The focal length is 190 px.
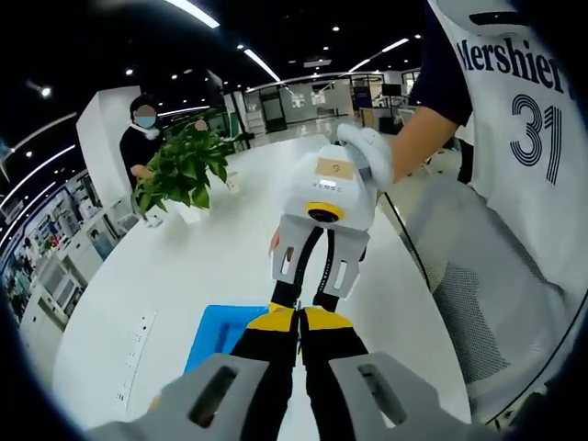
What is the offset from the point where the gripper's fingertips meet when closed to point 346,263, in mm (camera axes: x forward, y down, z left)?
(50, -22, -41)

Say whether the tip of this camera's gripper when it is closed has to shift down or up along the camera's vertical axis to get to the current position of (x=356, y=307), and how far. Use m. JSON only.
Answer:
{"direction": "down", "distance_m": 0.082}

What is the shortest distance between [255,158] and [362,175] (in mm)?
1244

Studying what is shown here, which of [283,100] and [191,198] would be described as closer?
[191,198]

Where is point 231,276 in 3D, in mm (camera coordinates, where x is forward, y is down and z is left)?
(400, 120, 144)

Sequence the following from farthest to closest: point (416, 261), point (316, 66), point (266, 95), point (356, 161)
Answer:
point (266, 95), point (316, 66), point (416, 261), point (356, 161)

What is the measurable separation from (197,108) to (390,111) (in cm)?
538.5

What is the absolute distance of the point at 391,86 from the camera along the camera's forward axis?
11.440 ft

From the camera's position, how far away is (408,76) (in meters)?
3.99

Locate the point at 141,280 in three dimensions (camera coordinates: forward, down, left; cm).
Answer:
(42.4, 17.8, 46.7)

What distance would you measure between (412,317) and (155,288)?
584 millimetres

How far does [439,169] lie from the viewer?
2.23 meters

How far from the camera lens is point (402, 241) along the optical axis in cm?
39.3

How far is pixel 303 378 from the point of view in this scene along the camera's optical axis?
0.20 metres

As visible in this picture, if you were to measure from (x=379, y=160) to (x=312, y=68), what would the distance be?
21.306ft

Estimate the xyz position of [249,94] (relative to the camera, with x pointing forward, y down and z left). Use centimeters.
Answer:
(531.9, -425.4, 159.2)

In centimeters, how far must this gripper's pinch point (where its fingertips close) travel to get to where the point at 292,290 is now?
5.4

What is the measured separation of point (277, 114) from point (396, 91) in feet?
12.36

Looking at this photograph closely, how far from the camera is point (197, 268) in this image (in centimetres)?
43.7

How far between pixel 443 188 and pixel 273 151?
1226mm

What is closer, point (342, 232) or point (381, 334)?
point (342, 232)

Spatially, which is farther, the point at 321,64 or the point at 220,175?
the point at 321,64

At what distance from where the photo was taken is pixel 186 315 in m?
0.32

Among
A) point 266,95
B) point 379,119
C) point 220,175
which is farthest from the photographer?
point 266,95

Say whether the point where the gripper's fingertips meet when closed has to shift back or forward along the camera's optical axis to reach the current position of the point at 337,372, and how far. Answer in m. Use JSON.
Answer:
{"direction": "back", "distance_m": 0.068}

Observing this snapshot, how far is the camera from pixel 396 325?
23.8 cm

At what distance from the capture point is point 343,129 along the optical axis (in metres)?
0.14
